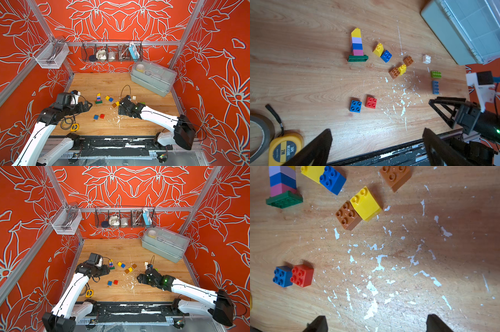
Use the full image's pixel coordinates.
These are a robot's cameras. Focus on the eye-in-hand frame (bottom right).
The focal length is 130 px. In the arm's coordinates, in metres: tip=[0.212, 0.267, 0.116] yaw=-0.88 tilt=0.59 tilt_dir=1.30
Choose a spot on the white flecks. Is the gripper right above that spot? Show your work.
White flecks: at (372, 305)
Going straight down, the gripper lands at: (401, 286)
Offset right in the image ≈ -0.049 m
Offset up in the image ≈ -0.034 m
Image right, in the arm's axes = (cos(yaw), sin(yaw)) = (cos(-0.88), sin(-0.88)) = (0.637, -0.771)
Image up, in the arm's axes = (-sin(yaw), cos(yaw)) = (0.771, 0.637)
Move = offset right × image right + offset up × image up = -0.049 × (0.637, -0.771) + (-0.034) × (0.771, 0.637) = (-0.057, 0.016) m
Target = tip + move = (0.212, 0.267) + (-0.057, 0.016) = (0.155, 0.283) m
Distance to move = √((-0.057)² + 0.016²) = 0.059 m
Lined up (within 0.02 m)? 0.059 ≥ 0.02, so no
